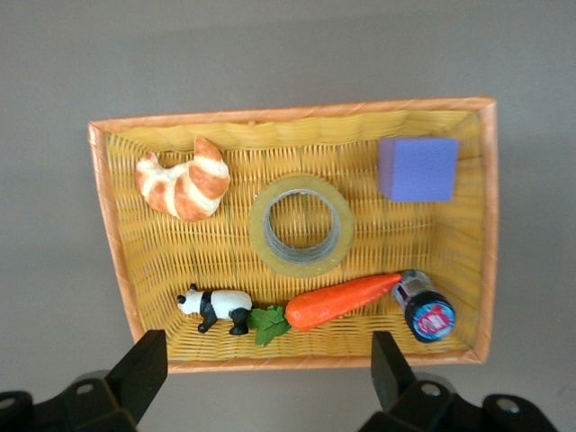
Input: if the hand moves 100 millimeters straight ahead, does it still fall short of the croissant
Output: Yep
Input: Lining up with the basket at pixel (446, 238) — what's the left/right and up/down move for the gripper, in mm?
Output: right: 190 / up: 19
Input: The croissant — how much sideways and how much up or down to line up, in mm?
Output: left: 98 / up: 74
Input: After a 100 millimeters push forward along its pointing axis, is the end effector still shy of the basket?
Output: Yep
Input: The gripper needs to line up with the tape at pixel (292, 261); what side-to-side move does that take, in mm?
Output: right: 12
Input: Tell me the along-axis distance from the gripper's tips to the tape. Use mm.
Output: 215
